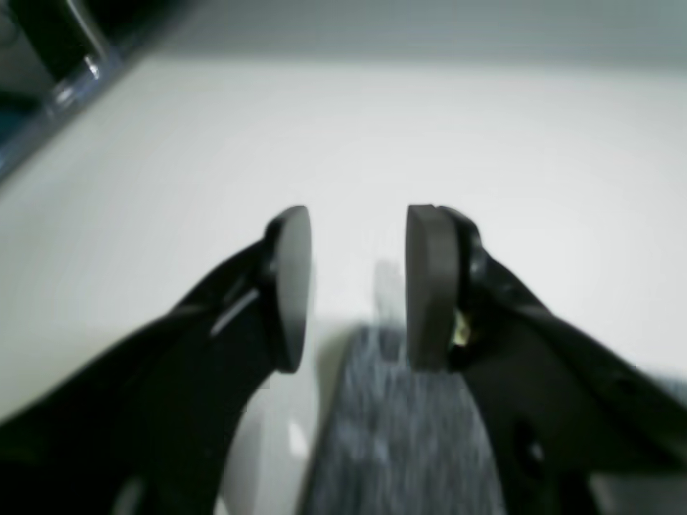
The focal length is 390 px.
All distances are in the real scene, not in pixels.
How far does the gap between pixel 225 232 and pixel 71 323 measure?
8.4 cm

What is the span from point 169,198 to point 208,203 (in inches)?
1.01

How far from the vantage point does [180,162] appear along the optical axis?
24.1 centimetres

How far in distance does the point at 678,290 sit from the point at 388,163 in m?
0.141

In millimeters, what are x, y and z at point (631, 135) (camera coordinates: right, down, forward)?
(147, -62, 188)

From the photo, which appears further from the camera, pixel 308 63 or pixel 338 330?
pixel 308 63

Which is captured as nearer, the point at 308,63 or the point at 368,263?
the point at 368,263

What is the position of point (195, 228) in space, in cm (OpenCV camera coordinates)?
(-7.8, -1.5, 21.3)

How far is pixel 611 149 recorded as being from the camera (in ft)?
0.610

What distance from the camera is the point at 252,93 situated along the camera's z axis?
26.1 cm

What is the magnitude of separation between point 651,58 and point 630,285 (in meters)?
0.154

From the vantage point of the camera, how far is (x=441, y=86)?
23.1 cm

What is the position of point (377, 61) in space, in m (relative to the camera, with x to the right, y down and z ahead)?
(0.023, -0.129, 0.256)

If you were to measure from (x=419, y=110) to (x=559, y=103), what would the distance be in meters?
0.077

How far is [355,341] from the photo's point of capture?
161mm

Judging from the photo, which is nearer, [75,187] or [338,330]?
[338,330]

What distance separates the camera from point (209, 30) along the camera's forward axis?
1.033 ft

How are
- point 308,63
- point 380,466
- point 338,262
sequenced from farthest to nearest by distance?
1. point 308,63
2. point 338,262
3. point 380,466

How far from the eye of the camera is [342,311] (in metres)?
0.170

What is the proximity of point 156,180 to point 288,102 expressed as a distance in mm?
93

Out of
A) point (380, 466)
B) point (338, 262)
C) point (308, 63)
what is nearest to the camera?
point (380, 466)

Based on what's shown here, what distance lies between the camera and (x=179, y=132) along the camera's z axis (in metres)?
0.255

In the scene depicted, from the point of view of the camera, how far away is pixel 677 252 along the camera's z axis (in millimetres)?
152
